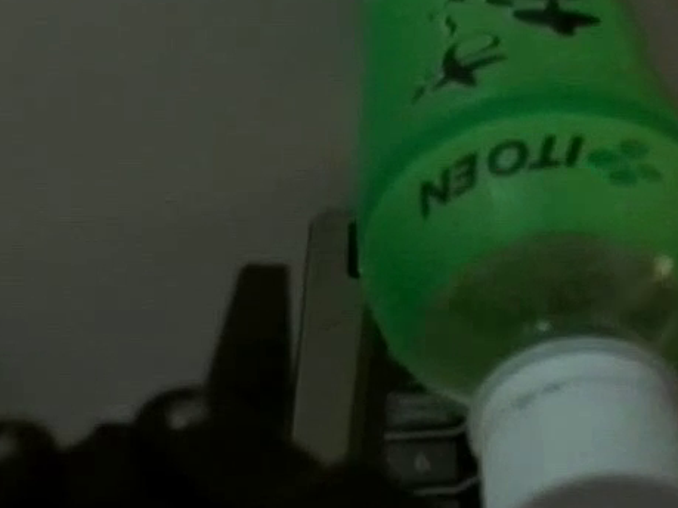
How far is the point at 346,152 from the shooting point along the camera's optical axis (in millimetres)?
355

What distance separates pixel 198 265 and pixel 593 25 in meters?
0.219

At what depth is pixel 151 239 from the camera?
38.1 cm

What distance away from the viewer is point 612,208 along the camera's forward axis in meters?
0.159

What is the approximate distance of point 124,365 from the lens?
0.419 meters

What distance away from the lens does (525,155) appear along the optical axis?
0.165m

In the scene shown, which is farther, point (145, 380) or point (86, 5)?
point (145, 380)

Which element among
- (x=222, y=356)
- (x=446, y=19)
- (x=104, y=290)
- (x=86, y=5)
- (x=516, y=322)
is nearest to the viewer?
(x=222, y=356)

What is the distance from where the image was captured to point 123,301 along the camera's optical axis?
15.75 inches

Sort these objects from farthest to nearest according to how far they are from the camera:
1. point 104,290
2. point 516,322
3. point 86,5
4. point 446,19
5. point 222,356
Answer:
1. point 104,290
2. point 86,5
3. point 446,19
4. point 516,322
5. point 222,356

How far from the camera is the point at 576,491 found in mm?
132

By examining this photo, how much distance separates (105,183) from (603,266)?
244 mm

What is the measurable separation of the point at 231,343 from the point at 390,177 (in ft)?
0.181

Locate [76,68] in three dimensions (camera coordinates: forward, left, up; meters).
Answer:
(0.343, 0.083, 0.059)

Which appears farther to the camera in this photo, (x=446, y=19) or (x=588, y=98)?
(x=446, y=19)

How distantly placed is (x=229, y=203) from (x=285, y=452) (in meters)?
0.264

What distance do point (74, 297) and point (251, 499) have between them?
0.315m

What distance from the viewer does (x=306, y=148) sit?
35.5 cm

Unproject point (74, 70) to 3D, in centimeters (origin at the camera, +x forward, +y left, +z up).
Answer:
(34.3, 8.3, 5.8)

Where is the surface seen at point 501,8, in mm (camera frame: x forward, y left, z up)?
(201, -31, 47)

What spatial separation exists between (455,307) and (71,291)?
260 mm

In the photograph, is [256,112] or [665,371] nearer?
[665,371]

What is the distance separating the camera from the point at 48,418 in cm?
43.9
